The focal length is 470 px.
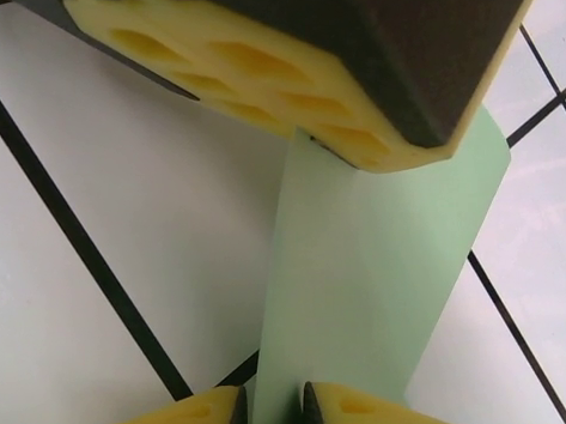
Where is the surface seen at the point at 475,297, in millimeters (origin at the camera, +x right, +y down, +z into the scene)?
(62, 27, 152)

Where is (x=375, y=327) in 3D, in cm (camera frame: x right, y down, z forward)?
(2.3, 2.9, 11.9)

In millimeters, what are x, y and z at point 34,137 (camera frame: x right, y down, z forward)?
(-53, -16, 98)

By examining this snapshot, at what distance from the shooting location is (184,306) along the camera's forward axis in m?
0.105

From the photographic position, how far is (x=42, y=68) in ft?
0.338

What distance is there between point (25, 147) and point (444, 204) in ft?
0.376

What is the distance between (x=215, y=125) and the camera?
0.121 m

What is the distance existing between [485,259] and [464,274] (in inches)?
0.49

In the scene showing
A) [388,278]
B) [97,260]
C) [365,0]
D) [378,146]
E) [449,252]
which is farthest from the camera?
[449,252]

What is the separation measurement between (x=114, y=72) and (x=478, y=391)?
135 millimetres

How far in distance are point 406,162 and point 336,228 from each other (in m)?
0.042

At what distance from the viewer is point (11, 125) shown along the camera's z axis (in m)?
0.097

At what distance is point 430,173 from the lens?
0.142 meters

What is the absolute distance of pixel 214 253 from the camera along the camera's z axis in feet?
0.366

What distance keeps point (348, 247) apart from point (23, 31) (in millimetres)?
87

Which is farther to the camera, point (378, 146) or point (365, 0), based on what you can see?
point (378, 146)

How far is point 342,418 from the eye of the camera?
73 mm

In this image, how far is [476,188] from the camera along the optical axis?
0.529ft

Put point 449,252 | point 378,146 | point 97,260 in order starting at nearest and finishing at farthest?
1. point 378,146
2. point 97,260
3. point 449,252

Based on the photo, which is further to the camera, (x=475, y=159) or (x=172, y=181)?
(x=475, y=159)

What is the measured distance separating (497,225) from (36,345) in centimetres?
14.6

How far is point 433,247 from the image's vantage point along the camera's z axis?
0.460 ft

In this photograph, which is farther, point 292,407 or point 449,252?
point 449,252
